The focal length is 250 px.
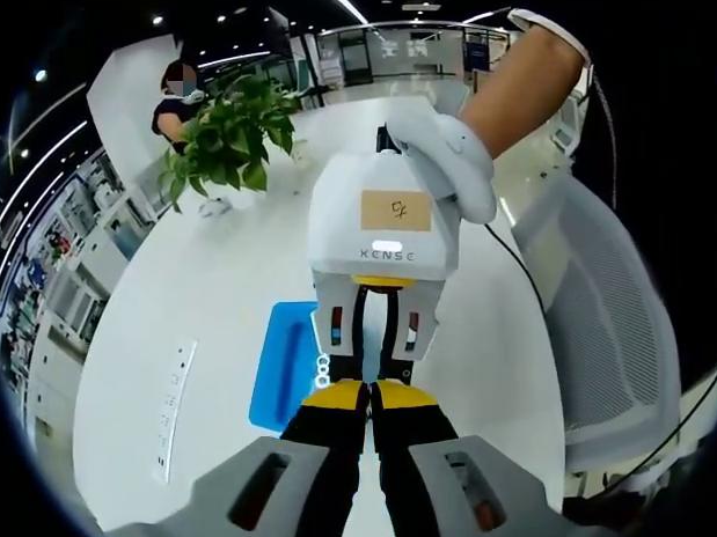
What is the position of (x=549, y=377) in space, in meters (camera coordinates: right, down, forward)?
(0.252, 0.146, 0.225)

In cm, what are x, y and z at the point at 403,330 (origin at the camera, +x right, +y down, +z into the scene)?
(3.0, 4.1, 15.5)

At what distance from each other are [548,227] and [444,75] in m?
6.028

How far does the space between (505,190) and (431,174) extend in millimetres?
2016

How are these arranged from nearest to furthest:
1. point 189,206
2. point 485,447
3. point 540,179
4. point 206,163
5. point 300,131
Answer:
point 485,447
point 206,163
point 189,206
point 300,131
point 540,179

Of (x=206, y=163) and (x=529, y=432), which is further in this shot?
(x=206, y=163)

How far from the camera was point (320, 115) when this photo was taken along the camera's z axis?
47.85 inches

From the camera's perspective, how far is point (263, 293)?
0.407 metres

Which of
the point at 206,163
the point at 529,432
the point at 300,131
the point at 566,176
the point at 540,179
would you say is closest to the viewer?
the point at 529,432

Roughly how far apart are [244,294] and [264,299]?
4.9cm

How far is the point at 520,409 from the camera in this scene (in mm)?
214

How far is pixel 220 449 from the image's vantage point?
233mm

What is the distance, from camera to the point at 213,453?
0.229 m

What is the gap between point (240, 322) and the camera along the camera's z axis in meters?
0.376

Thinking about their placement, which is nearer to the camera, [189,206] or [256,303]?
[256,303]

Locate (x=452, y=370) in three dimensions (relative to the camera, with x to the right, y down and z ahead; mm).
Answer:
(117, 128, 271)

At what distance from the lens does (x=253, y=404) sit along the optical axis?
230mm

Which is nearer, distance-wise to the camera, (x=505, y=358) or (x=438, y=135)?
(x=438, y=135)

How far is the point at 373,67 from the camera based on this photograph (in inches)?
167.93

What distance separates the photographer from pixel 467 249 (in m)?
0.391

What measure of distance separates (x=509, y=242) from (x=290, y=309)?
1.264ft

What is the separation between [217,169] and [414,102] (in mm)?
1186

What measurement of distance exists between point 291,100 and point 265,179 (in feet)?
0.747
